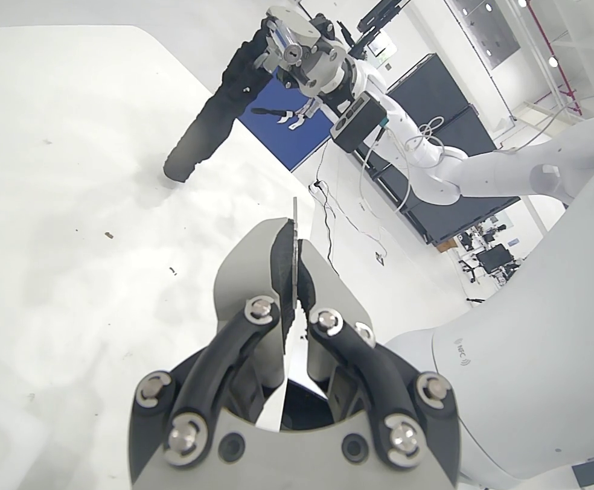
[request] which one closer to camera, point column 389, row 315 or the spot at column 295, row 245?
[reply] spot at column 295, row 245
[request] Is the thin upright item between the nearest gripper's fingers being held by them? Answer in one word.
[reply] Yes
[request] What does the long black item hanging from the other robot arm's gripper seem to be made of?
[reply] Black fabric
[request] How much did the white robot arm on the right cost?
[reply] The photo can't show what the arm cost.
